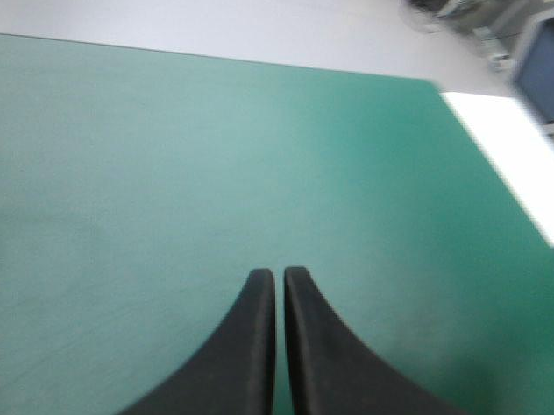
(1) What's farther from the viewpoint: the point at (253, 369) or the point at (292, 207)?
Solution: the point at (292, 207)
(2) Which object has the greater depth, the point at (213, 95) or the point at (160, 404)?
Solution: the point at (213, 95)
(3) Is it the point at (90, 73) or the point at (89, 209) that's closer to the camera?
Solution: the point at (89, 209)
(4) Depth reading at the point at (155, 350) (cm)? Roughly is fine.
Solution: 35 cm
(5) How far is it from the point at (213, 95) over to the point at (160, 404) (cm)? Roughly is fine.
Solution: 52 cm
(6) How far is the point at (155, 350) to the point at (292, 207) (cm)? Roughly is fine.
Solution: 23 cm
